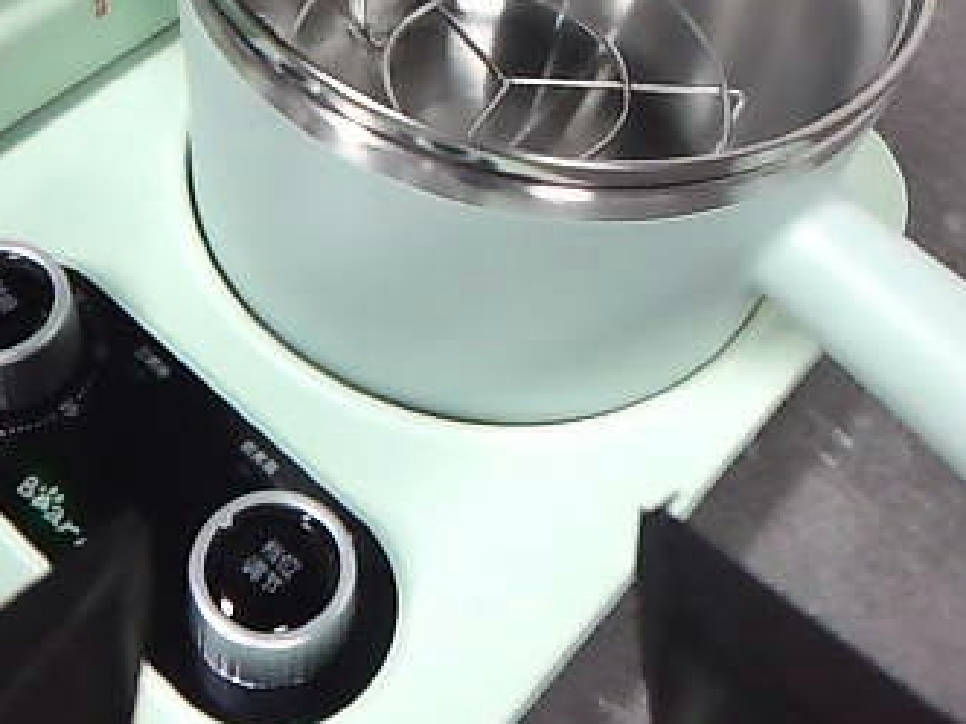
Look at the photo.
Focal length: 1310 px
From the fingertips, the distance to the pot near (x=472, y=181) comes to 11.6 centimetres.
